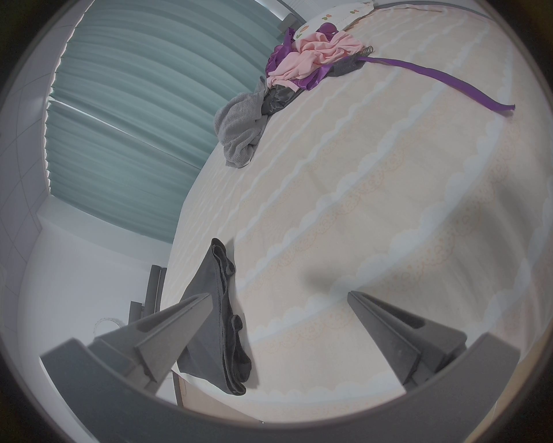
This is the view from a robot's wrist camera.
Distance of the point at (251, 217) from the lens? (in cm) 24.6 centimetres
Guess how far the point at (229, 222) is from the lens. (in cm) 30.7 centimetres
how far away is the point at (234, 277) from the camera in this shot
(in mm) 225 millimetres
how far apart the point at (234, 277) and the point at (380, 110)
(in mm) 303 millimetres
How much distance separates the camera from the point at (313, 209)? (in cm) 15.5 centimetres
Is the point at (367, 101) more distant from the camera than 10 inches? no
